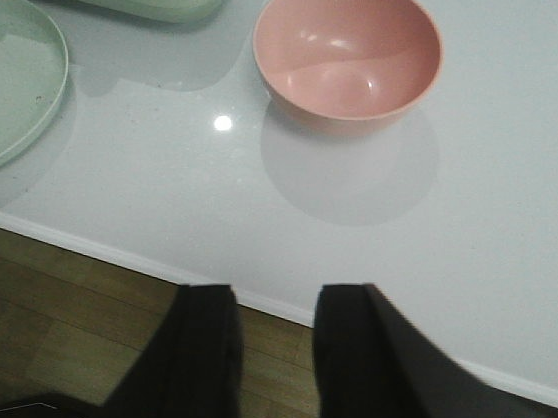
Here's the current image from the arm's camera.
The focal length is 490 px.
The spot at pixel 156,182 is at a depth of 36 cm.
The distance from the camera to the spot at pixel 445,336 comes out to 33 cm.
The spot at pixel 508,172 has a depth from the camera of 38 cm.
